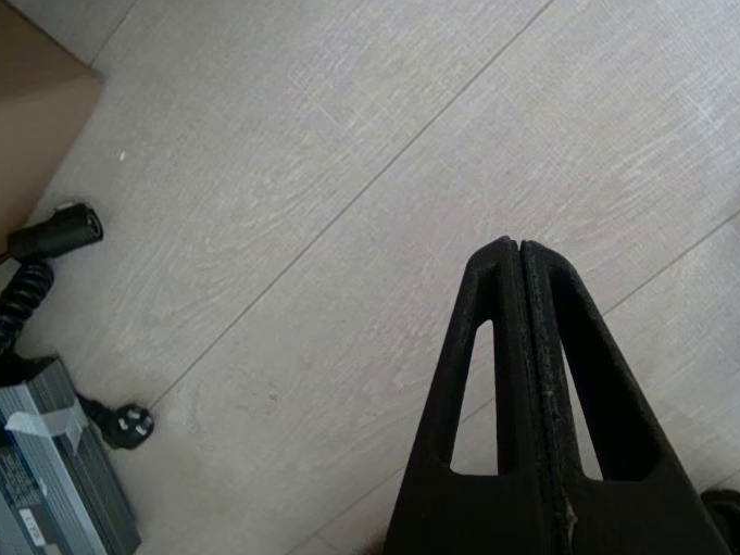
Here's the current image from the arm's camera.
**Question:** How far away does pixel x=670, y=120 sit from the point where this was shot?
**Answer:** 47.9 cm

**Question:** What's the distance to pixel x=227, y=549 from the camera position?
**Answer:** 75.2 cm

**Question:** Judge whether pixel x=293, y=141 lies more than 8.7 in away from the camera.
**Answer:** yes

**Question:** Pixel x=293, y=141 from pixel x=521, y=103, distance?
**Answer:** 17.5 cm

